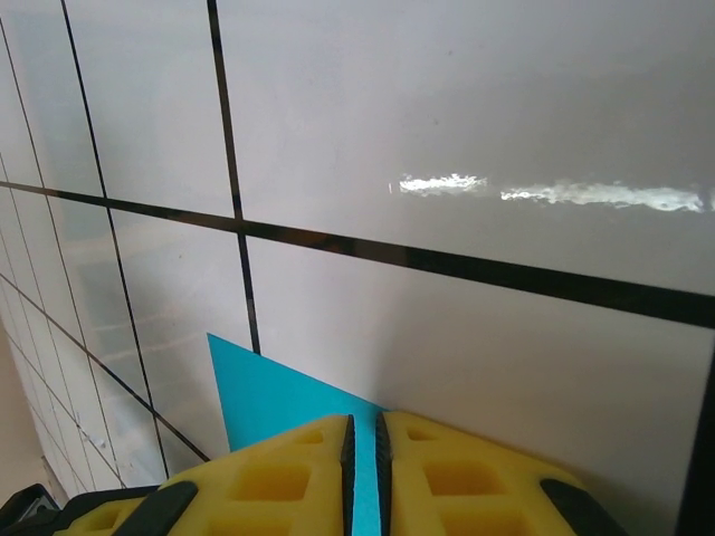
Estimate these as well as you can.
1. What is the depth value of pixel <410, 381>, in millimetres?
Depth: 86 mm.
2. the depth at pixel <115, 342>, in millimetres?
Roughly 225 mm.
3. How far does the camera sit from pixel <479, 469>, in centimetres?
It's 7.0 cm away.
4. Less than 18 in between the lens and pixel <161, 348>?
Yes.
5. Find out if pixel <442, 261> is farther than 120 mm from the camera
No.
